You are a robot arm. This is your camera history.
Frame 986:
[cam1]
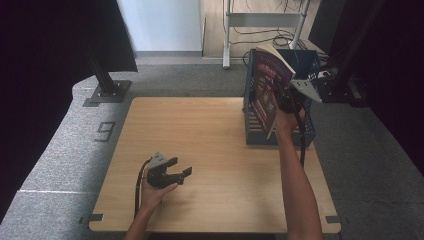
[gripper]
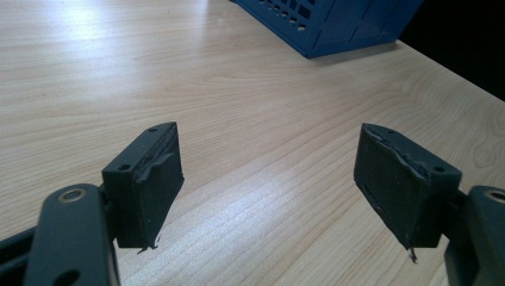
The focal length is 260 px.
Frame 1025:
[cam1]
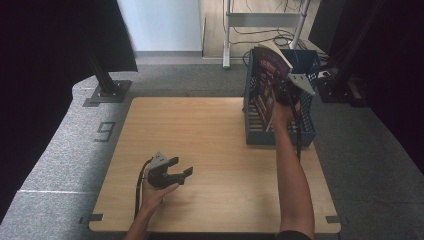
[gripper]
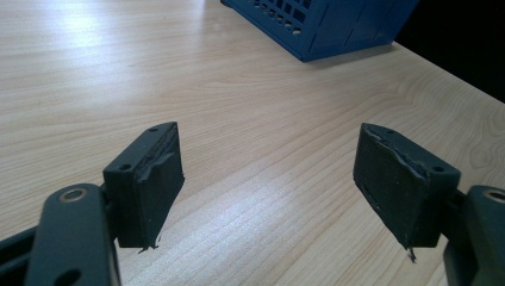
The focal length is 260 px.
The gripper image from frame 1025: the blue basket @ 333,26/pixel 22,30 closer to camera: pixel 22,30
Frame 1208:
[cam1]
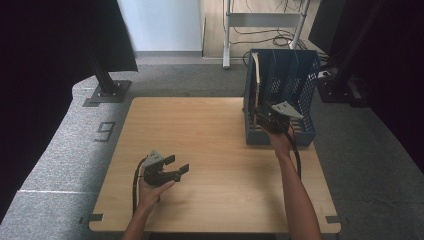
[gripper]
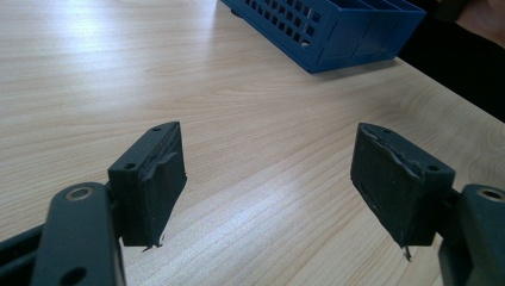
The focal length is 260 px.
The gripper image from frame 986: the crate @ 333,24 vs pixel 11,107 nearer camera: pixel 11,107
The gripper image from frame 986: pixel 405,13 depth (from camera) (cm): 42.0
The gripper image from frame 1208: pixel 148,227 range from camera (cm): 7.5
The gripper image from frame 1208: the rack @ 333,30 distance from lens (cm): 31.8
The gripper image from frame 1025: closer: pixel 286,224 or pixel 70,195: pixel 70,195
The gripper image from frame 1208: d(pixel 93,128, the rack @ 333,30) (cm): 28.3
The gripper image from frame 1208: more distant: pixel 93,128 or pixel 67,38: pixel 67,38
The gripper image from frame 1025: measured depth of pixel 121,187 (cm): 7.0
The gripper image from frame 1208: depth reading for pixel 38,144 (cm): 18.1
